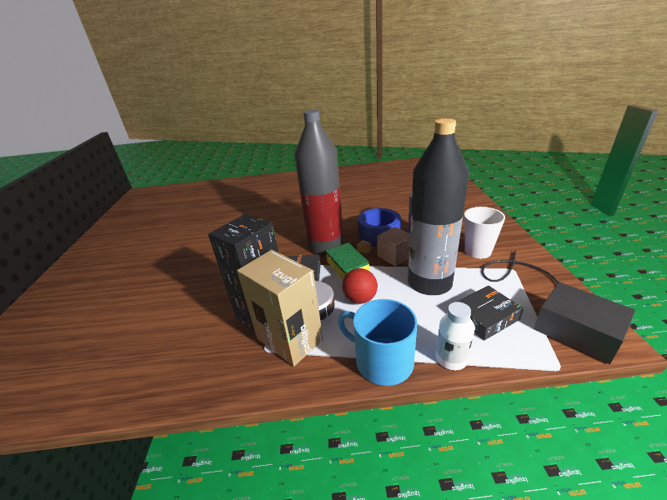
The mug at 383,329 lies at a distance from the bottle at 455,337 of about 123 mm.
From the lens, the box at 491,312 is about 569 mm away.
The bottle at 455,337 has a depth from the camera of 478 mm.
Of the pair the mug at 383,329 and the point at 325,207, the one farther out is the point at 325,207.
The block at 393,246 is at a depth of 714 mm.
The point at 199,258 appears at a camera distance of 832 mm.
Measured point to point, the box at 491,312 and the point at 199,258 are 649 mm apart.
The estimated depth of the point at 228,204 from the camera is 1077 mm.
